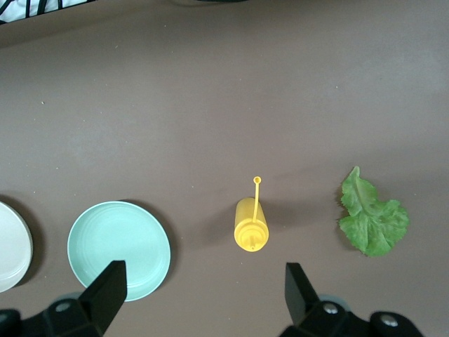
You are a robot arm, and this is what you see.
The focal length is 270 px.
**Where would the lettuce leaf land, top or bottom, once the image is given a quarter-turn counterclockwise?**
top

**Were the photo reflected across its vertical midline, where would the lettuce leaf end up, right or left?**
left

